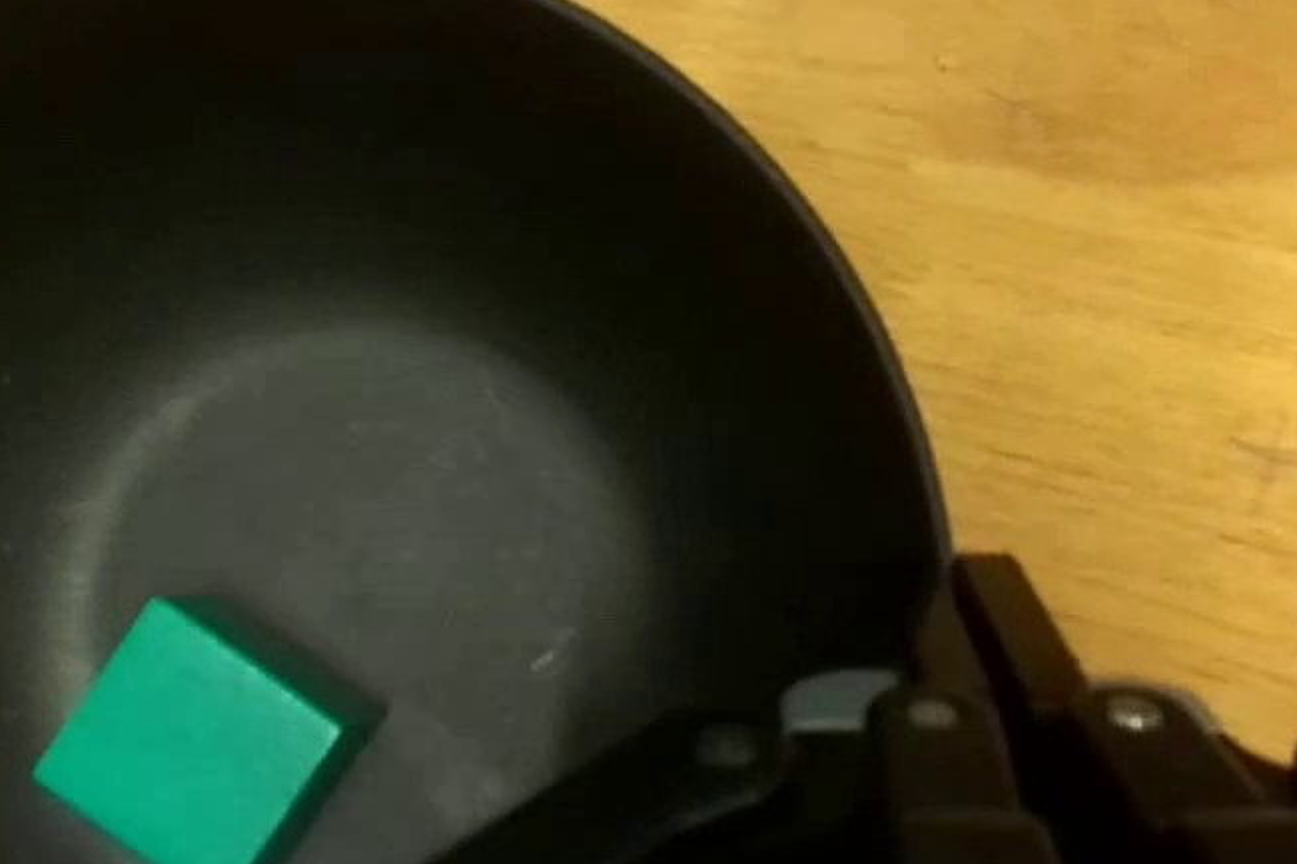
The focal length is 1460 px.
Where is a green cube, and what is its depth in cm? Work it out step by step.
Position in the image: (192, 751)
Edges: (100, 672), (310, 818)
Size in pixels = √((310 - 100)² + (818 - 672)²) = 256 px
Real size ≈ 3.6 cm
Depth = focal length × real size / size in pixels = 1460 × 3.6 / 256 = 20.5 cm
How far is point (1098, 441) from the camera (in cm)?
24.7
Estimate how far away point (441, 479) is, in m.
0.222
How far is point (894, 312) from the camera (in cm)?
24.7
